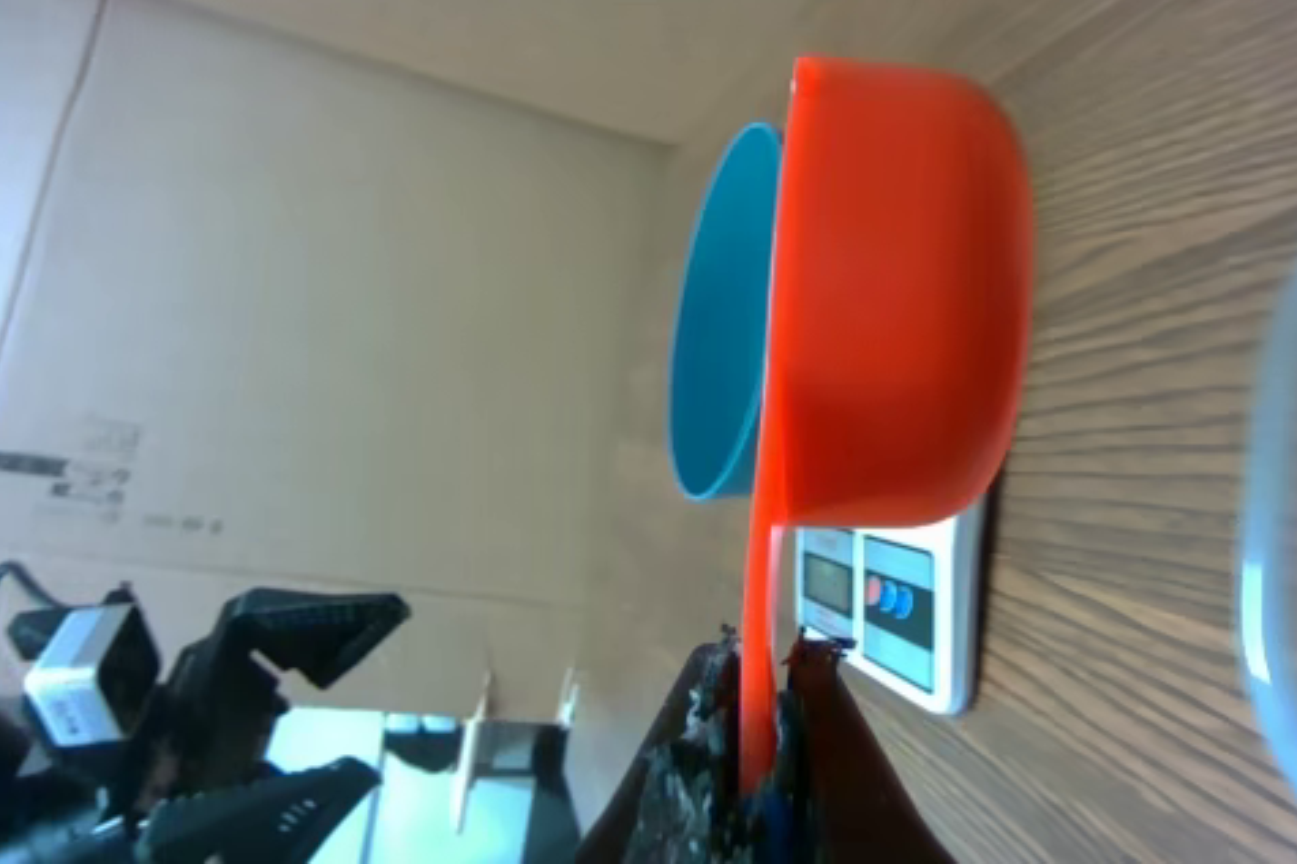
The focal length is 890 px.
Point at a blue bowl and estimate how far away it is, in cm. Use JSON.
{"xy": [723, 306], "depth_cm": 47.1}
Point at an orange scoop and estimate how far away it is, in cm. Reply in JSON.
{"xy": [905, 219], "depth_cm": 9.5}
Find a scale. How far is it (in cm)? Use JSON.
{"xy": [886, 579], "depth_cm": 38.2}
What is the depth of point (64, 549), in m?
0.96
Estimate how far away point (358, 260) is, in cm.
102.6
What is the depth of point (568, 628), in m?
1.16
